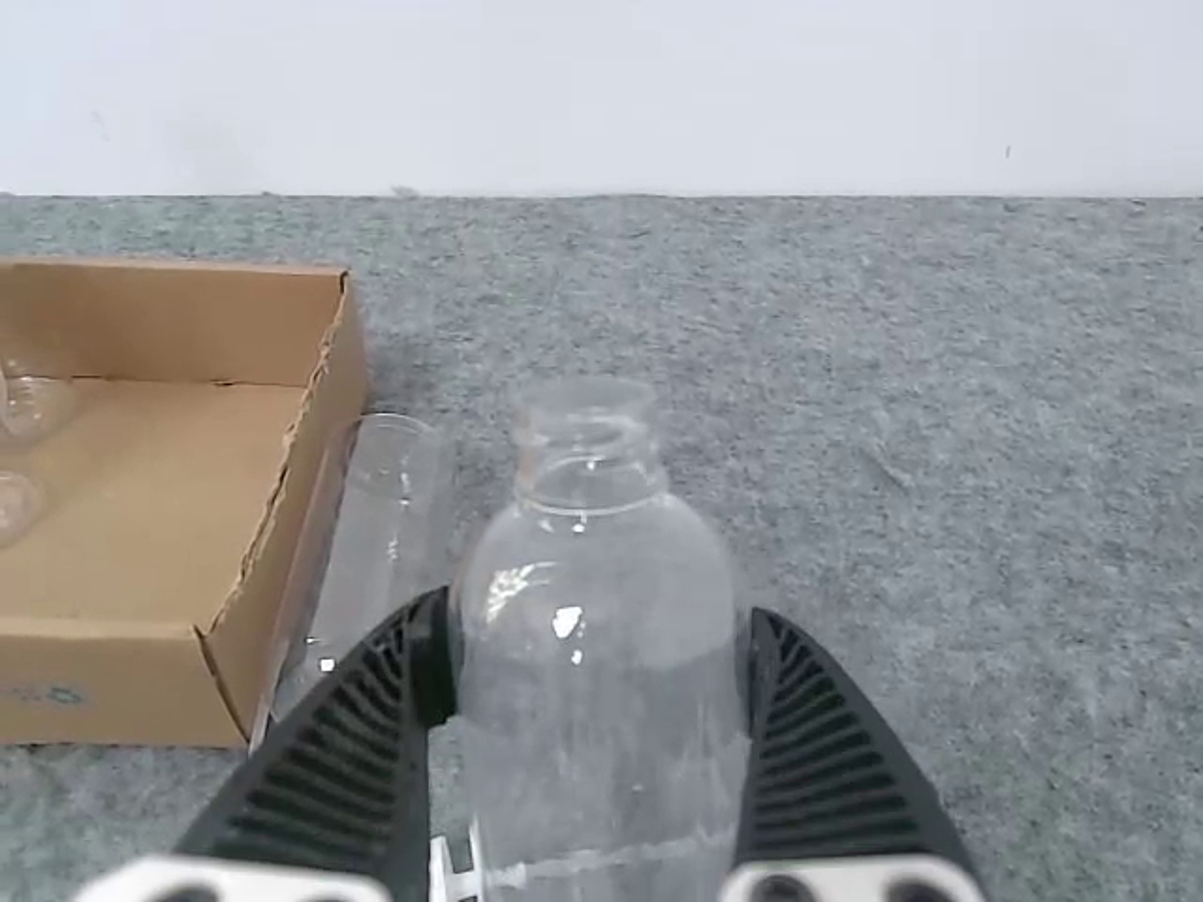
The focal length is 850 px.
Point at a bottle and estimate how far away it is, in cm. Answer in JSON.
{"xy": [604, 741], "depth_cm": 12.7}
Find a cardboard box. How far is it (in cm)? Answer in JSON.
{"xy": [215, 374], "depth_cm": 32.9}
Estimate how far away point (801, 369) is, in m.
0.373
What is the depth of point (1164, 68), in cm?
46.7
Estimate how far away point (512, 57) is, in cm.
42.4
